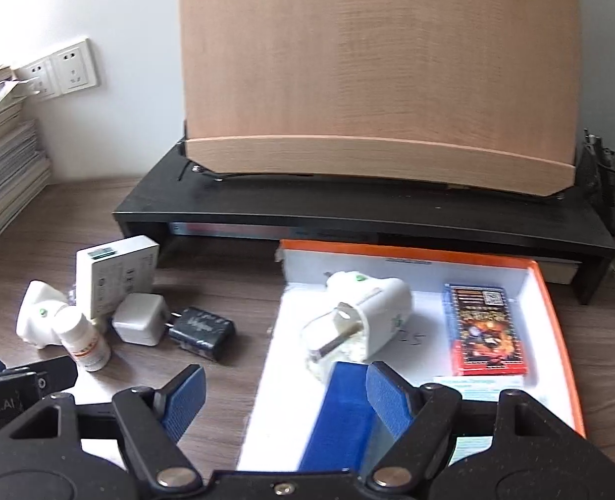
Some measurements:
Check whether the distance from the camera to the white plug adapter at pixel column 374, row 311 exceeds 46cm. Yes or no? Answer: No.
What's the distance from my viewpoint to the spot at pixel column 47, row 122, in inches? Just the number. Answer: 20.0
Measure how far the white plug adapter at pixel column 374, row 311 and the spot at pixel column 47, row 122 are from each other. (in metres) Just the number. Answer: 0.628
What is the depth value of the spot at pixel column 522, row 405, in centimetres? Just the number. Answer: 7.6
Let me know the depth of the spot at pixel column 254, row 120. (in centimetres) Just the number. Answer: 33.2
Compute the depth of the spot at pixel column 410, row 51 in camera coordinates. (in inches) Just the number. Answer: 11.1
